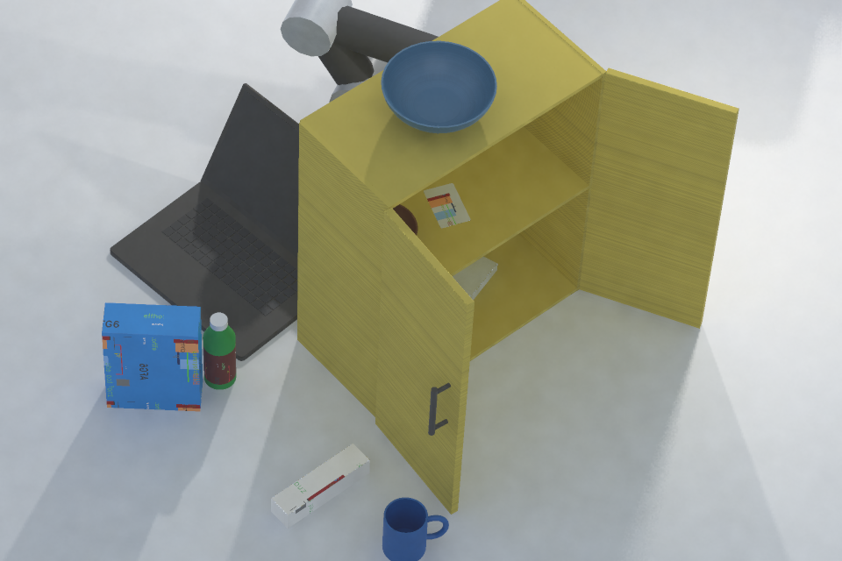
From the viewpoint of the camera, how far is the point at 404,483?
538.6 cm

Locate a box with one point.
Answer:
(320, 486)

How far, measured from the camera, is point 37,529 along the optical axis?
530.3 cm

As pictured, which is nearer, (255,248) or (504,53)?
(504,53)

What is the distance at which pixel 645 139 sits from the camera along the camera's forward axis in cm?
528.7

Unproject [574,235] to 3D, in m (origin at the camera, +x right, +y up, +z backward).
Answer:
(0.266, 0.078, -5.552)

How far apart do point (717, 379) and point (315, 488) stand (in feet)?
2.440

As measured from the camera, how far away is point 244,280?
562.4cm

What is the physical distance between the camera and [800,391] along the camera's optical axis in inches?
217.88

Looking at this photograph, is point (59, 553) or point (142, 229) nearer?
point (59, 553)

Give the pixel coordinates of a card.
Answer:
(446, 205)

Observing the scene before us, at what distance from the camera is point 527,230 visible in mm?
5681

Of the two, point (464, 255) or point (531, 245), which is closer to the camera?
point (464, 255)

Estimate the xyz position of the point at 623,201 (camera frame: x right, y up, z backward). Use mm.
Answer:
(342, 134, -5426)

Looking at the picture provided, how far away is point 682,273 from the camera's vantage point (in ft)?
18.077

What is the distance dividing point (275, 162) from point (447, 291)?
0.810 m

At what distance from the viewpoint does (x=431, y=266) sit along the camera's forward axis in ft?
16.237

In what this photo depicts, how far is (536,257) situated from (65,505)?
96.4cm

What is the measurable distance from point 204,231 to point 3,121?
0.458m
